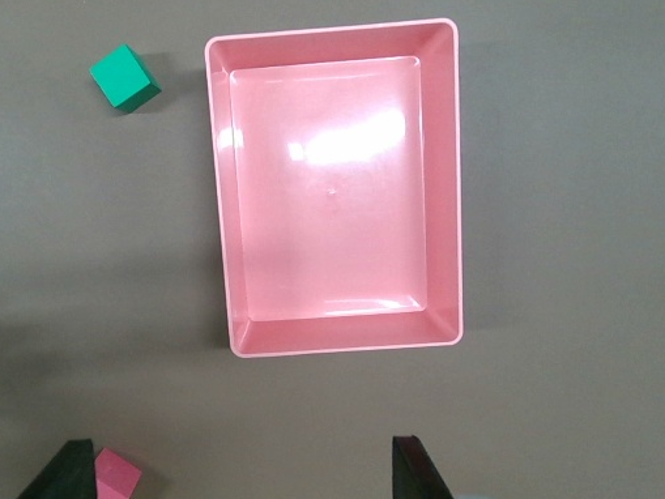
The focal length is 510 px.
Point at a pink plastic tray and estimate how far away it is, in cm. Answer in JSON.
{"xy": [336, 122], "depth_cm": 58.3}
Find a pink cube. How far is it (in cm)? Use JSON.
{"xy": [115, 474], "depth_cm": 62.9}
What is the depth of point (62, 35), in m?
0.577
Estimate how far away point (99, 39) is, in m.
0.576
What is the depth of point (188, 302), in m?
0.625
